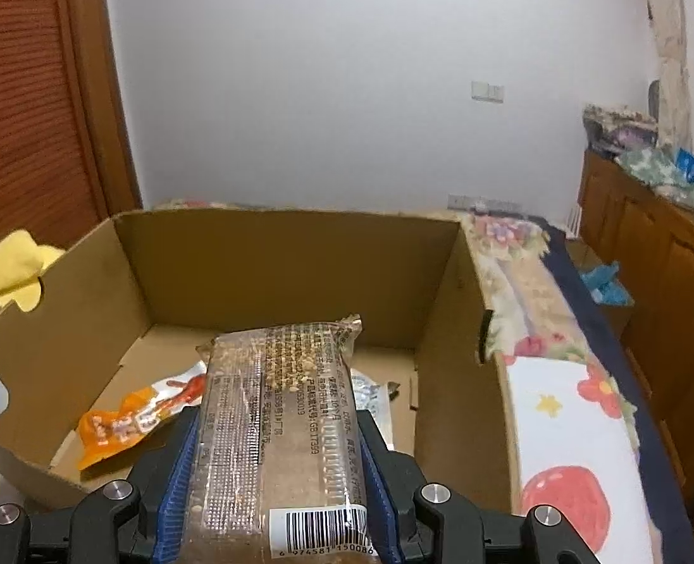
I'd like the distance from the camera to the point at <123, 341>.

About 31.8 cm from the camera.

I'd like the distance from the camera to the point at <132, 153>.

About 199.0 cm from the camera.

I'd like the distance from the camera to the point at <502, 447>.

About 12.8 cm from the camera.

I'd like the distance from the camera to the point at <178, 295>.

About 34.4 cm from the camera.

I'd like the distance from the camera to the point at <109, 33>.

About 153.4 cm from the camera.

I'd like the distance from the camera to the point at <324, 56>.

About 166.8 cm from the camera.

If I'm looking through this camera, how far away is the point at <30, 533>?

Around 4.7 cm.

